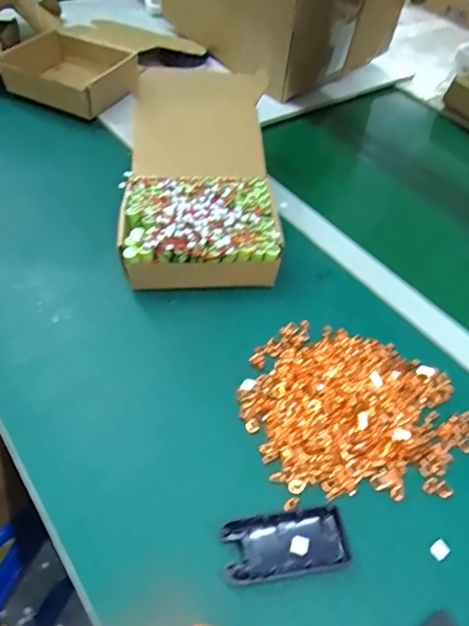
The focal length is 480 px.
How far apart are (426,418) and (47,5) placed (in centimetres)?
105.2

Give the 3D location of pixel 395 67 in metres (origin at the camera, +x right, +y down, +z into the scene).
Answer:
(0.347, -0.528, 1.026)

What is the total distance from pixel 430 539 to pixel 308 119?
0.674 meters

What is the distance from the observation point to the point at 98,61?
86.3 cm

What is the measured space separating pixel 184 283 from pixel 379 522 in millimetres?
291

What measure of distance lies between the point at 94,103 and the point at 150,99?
0.167 meters

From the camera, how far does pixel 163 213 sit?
50.9 centimetres

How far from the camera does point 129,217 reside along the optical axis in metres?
0.514

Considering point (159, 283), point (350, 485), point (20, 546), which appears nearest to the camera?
point (350, 485)

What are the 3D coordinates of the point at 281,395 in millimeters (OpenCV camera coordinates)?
(44, 76, 439)

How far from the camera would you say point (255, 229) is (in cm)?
51.5

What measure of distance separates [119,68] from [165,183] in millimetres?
276

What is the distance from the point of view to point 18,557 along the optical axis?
589mm

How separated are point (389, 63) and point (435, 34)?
0.168 m

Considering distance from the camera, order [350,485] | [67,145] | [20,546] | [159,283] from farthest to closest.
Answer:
[67,145] > [20,546] > [159,283] > [350,485]

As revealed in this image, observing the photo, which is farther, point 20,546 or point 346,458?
point 20,546

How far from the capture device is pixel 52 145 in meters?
0.676

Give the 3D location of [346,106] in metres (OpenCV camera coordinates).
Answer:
(0.204, -0.376, 0.867)

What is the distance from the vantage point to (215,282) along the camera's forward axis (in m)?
0.512

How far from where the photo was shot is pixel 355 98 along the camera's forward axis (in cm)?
87.5

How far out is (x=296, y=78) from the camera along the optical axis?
30.18 inches

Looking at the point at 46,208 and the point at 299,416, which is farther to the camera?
the point at 46,208

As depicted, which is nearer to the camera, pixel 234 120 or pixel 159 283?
pixel 159 283
